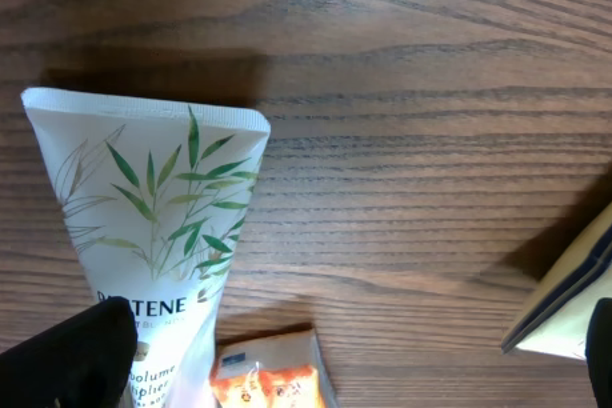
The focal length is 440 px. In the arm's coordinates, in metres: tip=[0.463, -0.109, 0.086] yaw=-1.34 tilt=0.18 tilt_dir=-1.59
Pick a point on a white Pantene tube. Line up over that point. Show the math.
White Pantene tube: at (152, 160)
Where the gripper would land: (312, 145)
Gap right in the image ≈ -0.054 m
Gap up in the image ≈ 0.009 m, ignoring height (the point only appears below the landing spot because of the viewpoint)
Image right, in the arm's axes = (cos(yaw), sin(yaw)) = (cos(-1.34), sin(-1.34)) = (0.229, -0.973)
Image up, in the arm's axes = (-sin(yaw), cos(yaw)) = (0.973, 0.229)
Move = gap right * image right + gap up * image up = -0.054 * (0.229, -0.973) + 0.009 * (0.973, 0.229) = (-0.004, 0.055) m
New position = tip + move = (0.463, -0.109) + (-0.004, 0.055) = (0.459, -0.054) m
Length of the move = sqrt((-0.004)^2 + 0.055^2) = 0.055 m
Lined up to begin with (within 0.02 m)? 0.055 >= 0.02, so no
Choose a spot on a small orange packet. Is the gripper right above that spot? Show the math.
Small orange packet: at (267, 375)
Where the gripper would land: (312, 145)
Gap right in the image ≈ -0.026 m
Gap up in the image ≈ -0.108 m
Image right, in the arm's axes = (cos(yaw), sin(yaw)) = (cos(-1.34), sin(-1.34)) = (0.229, -0.973)
Image up, in the arm's axes = (-sin(yaw), cos(yaw)) = (0.973, 0.229)
Move = gap right * image right + gap up * image up = -0.026 * (0.229, -0.973) + (-0.108) * (0.973, 0.229) = (-0.111, 0.001) m
New position = tip + move = (0.463, -0.109) + (-0.111, 0.001) = (0.352, -0.108) m
Length of the move = sqrt((-0.111)^2 + 0.001^2) = 0.111 m
Lined up (within 0.02 m)? 0.111 >= 0.02, so no
